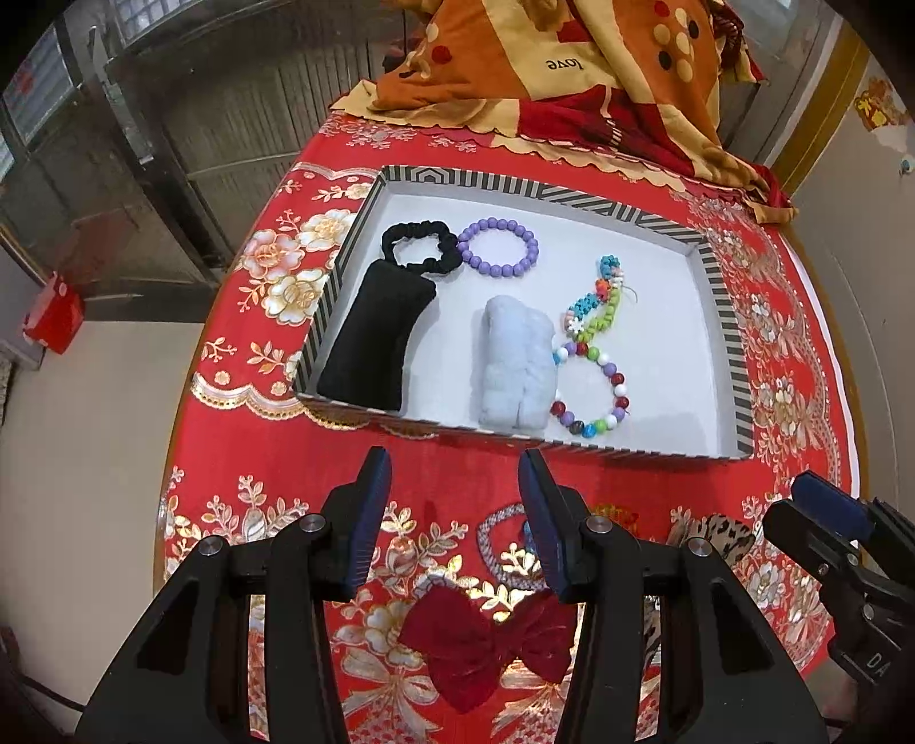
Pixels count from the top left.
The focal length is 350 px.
Moving the pale blue cushion @ (517, 360) over to the black cushion @ (374, 337) requires a horizontal shift in the frame to the left.
Toward the dark red bow @ (486, 641), the striped-rim tray @ (723, 320) must move in the image in this vertical direction: down.
Which way the pale blue cushion @ (517, 360) moves to reach the striped-rim tray @ (723, 320), left or right in the image: right.
Left/right direction to push the striped-rim tray @ (723, 320) to the black scrunchie @ (420, 247): left.
If the robot picked up the striped-rim tray @ (723, 320), it would carry it to the dark red bow @ (486, 641) by moving it to the left in the frame.
the dark red bow @ (486, 641) is the destination; in depth from the camera, the striped-rim tray @ (723, 320) goes closer
